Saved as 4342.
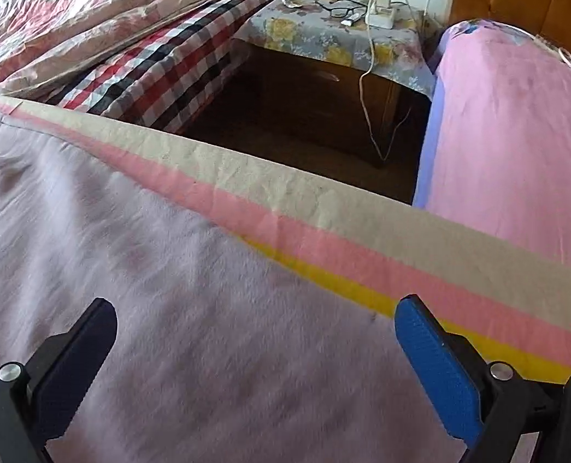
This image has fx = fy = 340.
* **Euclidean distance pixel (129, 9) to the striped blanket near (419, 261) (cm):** 104.2
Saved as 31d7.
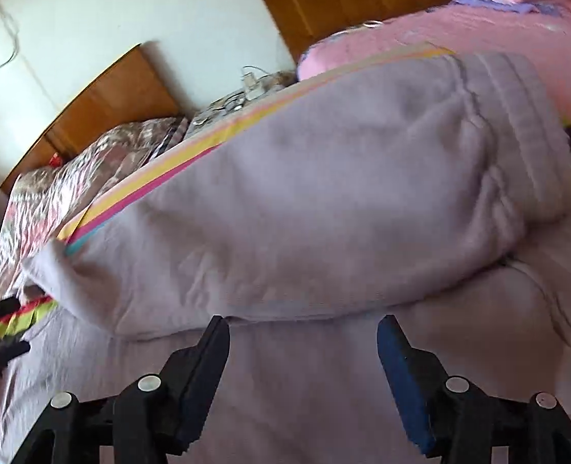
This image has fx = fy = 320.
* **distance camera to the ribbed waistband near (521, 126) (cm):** 13.7
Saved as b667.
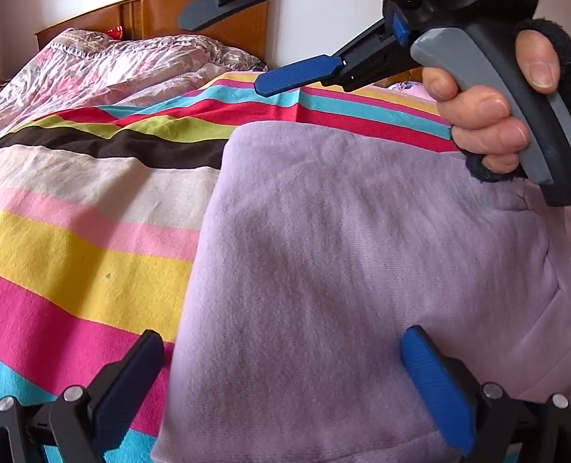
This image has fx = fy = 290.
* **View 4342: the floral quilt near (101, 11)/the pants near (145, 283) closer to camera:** pants
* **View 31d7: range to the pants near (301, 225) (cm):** 20.0
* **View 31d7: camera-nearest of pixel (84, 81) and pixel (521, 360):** pixel (521, 360)
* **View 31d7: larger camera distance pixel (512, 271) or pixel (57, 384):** pixel (57, 384)
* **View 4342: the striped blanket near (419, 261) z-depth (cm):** 17.8
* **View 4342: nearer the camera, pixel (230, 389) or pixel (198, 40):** pixel (230, 389)
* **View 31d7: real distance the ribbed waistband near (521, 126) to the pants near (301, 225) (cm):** 15.1
